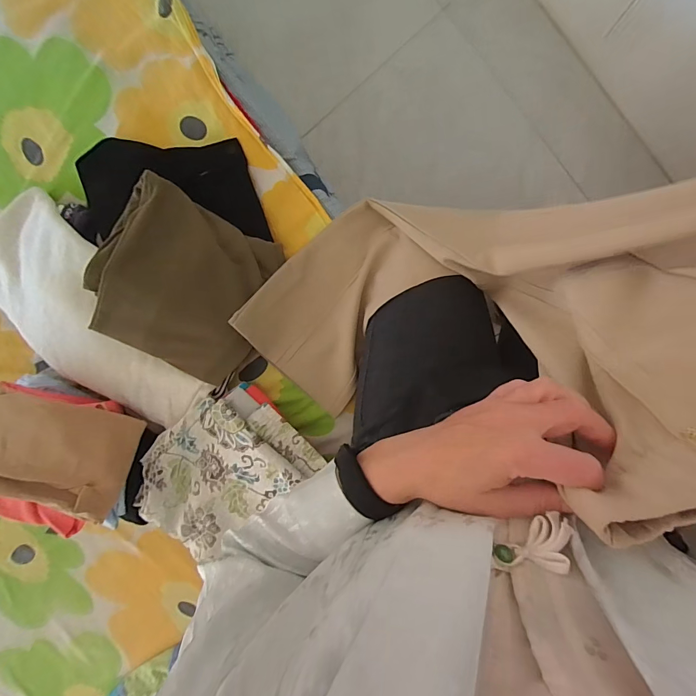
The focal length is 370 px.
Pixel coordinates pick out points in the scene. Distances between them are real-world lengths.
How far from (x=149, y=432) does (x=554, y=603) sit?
640 millimetres

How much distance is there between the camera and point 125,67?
620 millimetres

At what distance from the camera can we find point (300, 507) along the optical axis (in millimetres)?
315

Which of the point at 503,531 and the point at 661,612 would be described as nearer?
the point at 661,612

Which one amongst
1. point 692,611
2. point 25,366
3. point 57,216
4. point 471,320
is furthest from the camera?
point 25,366

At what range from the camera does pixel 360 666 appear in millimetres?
184

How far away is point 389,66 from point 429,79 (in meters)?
0.116

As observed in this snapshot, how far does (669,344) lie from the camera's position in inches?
10.33

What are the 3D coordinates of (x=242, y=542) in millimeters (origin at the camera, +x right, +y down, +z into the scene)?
(-93, 171, 328)

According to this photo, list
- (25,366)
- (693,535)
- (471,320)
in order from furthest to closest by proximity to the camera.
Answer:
(25,366) → (471,320) → (693,535)

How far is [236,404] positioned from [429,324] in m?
0.342

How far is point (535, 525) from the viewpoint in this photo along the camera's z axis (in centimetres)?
24.2

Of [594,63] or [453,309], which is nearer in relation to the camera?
[453,309]

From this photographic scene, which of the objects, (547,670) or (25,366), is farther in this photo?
(25,366)

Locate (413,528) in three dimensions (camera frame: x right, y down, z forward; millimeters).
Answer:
(43, 120, 248)

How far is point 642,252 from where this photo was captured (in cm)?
37.4

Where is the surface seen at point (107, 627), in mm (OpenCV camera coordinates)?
(-516, 598, 799)

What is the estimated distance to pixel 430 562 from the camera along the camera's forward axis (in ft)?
0.724

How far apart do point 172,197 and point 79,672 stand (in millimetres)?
1032

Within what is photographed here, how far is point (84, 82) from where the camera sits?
2.033 feet

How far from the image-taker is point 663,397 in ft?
0.787

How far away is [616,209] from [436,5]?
1.068 meters

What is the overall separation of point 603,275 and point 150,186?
1.977ft
